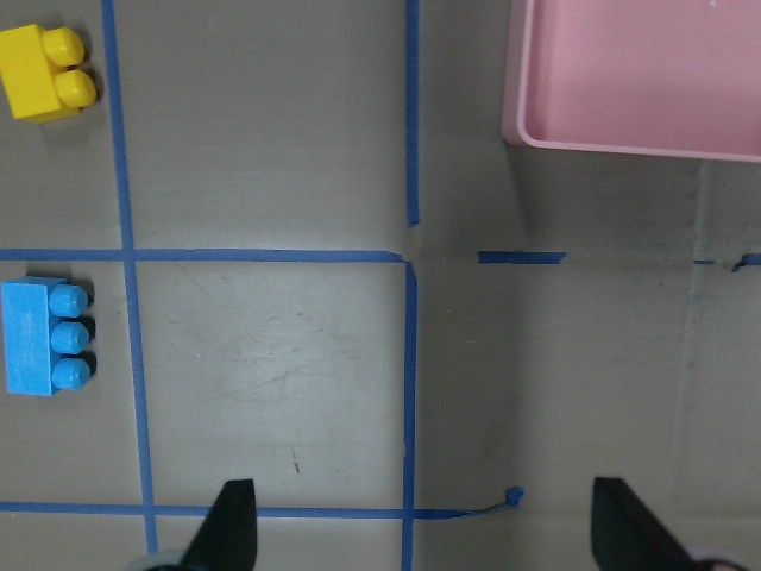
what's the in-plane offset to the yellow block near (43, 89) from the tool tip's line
27.3cm left and 18.0cm up

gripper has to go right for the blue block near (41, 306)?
no

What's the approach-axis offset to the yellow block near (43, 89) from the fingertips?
27.9cm

